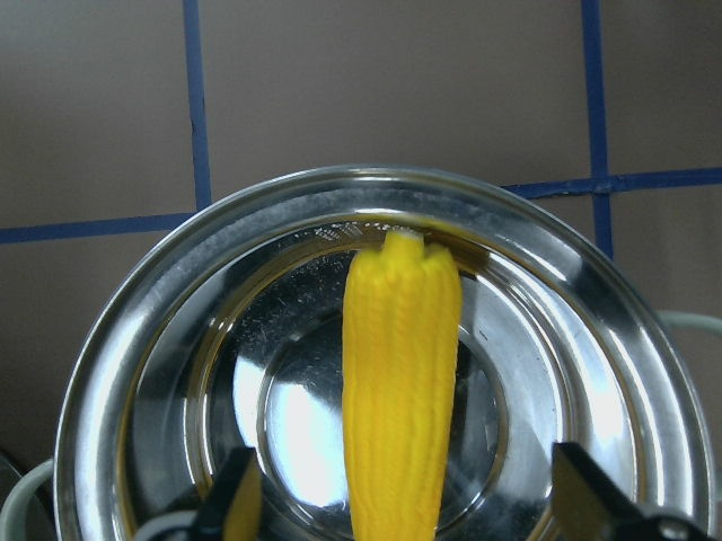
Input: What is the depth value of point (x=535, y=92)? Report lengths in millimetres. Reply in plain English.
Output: Approximately 310 mm.
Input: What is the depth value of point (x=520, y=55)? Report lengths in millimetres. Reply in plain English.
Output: Approximately 311 mm.
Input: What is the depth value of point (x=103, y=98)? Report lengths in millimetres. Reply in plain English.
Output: Approximately 330 mm.
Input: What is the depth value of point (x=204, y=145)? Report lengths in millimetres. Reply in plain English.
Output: Approximately 326 mm.
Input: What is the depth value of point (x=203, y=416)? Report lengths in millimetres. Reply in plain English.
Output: Approximately 266 mm.
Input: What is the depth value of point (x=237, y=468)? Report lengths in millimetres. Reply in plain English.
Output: Approximately 133 mm.
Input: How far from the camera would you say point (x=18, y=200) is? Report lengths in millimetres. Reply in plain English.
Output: Point (x=18, y=200) sits about 334 mm away.
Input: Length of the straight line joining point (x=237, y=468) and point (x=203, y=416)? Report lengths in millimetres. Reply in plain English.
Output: Just about 143 mm.
